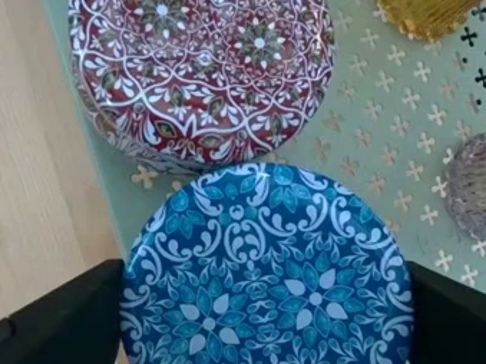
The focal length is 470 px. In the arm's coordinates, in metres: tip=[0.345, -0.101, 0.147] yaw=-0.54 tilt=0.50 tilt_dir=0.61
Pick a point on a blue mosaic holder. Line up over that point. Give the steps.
Blue mosaic holder: at (265, 313)
Where the gripper would land: (266, 283)
Gap right in the image ≈ -0.004 m
Gap up in the image ≈ -0.005 m
Image right, in the arm's axes = (cos(yaw), sin(yaw)) = (cos(-0.54), sin(-0.54)) = (0.858, -0.514)
Image up, in the arm's axes = (-sin(yaw), cos(yaw)) = (0.514, 0.858)
Move = gap right * image right + gap up * image up = -0.004 * (0.858, -0.514) + (-0.005) * (0.514, 0.858) = (-0.006, -0.002) m
Goal = tip + move = (0.345, -0.101) + (-0.006, -0.002) = (0.339, -0.103) m
Distance to move = sqrt((-0.006)^2 + (-0.002)^2) = 0.006 m
Lined up before the move (within 0.02 m)? 0.006 < 0.02, so yes
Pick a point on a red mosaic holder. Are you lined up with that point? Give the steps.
Red mosaic holder: at (201, 49)
Where the gripper would land: (266, 283)
Gap right in the image ≈ -0.017 m
Gap up in the image ≈ 0.050 m
Image right, in the arm's axes = (cos(yaw), sin(yaw)) = (cos(-0.54), sin(-0.54)) = (0.858, -0.514)
Image up, in the arm's axes = (-sin(yaw), cos(yaw)) = (0.514, 0.858)
Move = gap right * image right + gap up * image up = -0.017 * (0.858, -0.514) + 0.050 * (0.514, 0.858) = (0.011, 0.052) m
Goal = tip + move = (0.345, -0.101) + (0.011, 0.052) = (0.356, -0.049) m
Distance to move = sqrt(0.011^2 + 0.052^2) = 0.053 m
Lined up (within 0.02 m)? 0.053 >= 0.02, so no
